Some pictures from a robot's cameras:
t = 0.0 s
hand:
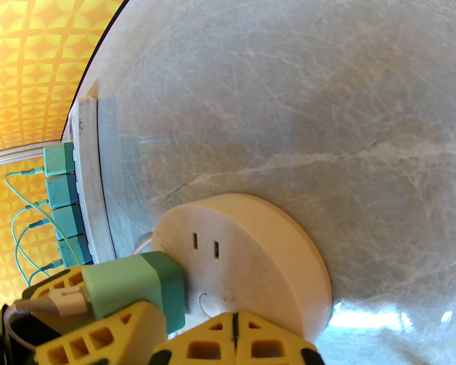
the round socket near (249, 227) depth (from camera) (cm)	8.3
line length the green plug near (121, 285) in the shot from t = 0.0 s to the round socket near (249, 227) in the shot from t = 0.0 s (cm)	5.6
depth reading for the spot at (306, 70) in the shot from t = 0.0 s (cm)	8.2
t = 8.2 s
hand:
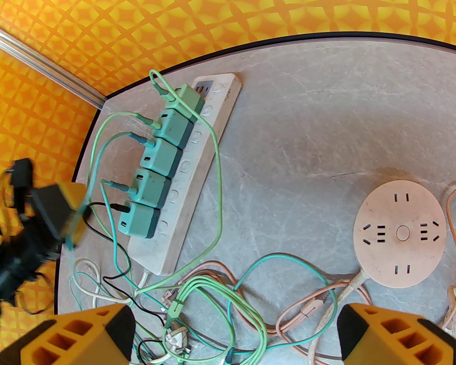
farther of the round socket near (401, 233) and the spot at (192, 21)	spot at (192, 21)
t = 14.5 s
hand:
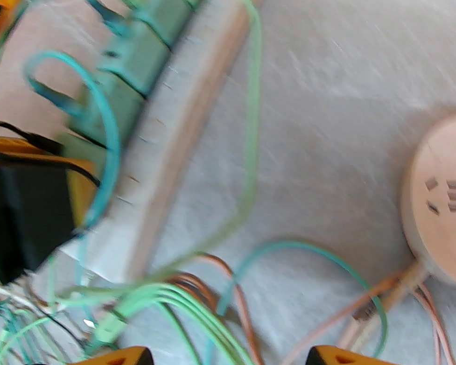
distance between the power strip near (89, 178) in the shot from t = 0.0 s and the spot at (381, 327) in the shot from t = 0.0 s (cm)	30.9
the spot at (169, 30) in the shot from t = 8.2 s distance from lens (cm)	36.3
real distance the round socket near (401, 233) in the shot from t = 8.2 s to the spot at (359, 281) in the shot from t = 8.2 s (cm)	6.3
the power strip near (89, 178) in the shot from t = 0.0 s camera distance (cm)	25.5
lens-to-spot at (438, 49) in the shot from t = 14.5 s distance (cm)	18.7
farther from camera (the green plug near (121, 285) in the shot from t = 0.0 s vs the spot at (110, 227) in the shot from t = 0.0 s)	spot at (110, 227) in the shot from t = 0.0 s
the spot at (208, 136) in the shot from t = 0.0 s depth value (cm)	12.5
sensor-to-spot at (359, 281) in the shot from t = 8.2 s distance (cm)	19.7
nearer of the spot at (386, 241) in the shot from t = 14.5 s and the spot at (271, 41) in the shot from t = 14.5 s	spot at (386, 241) in the shot from t = 14.5 s
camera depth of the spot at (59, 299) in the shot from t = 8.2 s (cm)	46.2
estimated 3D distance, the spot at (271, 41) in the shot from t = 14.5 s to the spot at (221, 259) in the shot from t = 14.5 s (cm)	17.0
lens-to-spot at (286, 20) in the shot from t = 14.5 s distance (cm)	23.4
